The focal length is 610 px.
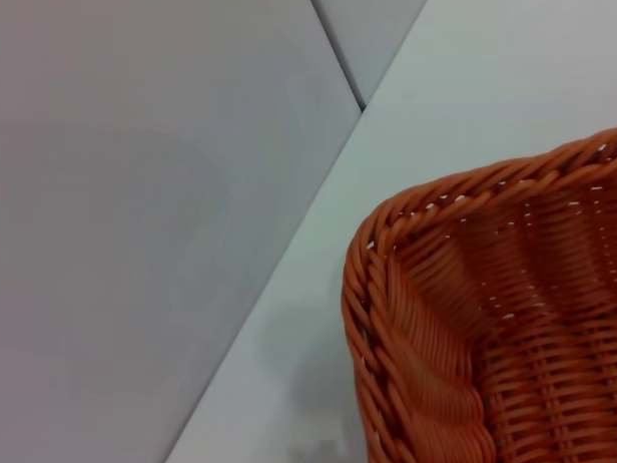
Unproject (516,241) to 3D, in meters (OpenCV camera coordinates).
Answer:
(0.078, 0.004, 0.231)

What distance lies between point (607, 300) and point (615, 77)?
118 millimetres

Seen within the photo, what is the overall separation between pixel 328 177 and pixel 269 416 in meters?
0.129

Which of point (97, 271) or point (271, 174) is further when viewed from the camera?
point (271, 174)

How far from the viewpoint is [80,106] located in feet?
0.591

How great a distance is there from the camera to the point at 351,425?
28.3 cm

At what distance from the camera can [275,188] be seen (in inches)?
11.58

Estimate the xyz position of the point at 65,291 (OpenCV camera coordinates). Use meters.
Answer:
(-0.081, 0.020, 0.204)

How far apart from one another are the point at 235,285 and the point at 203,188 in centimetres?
6.8

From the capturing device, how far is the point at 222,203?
0.855 ft

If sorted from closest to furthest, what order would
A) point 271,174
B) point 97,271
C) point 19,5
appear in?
point 19,5 → point 97,271 → point 271,174

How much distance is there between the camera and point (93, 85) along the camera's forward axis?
0.594ft

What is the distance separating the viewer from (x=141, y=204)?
0.716ft

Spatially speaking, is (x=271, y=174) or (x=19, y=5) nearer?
(x=19, y=5)

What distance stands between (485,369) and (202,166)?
0.144 meters

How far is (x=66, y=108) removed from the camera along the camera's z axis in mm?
176

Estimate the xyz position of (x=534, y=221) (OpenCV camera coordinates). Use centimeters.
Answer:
(8.2, -0.3, 22.5)

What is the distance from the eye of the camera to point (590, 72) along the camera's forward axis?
0.306 metres

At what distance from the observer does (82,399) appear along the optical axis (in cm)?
23.4

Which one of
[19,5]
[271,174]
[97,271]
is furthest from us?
[271,174]

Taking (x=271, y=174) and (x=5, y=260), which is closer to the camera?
(x=5, y=260)

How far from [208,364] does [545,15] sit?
0.252 meters

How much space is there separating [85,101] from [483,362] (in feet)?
0.609
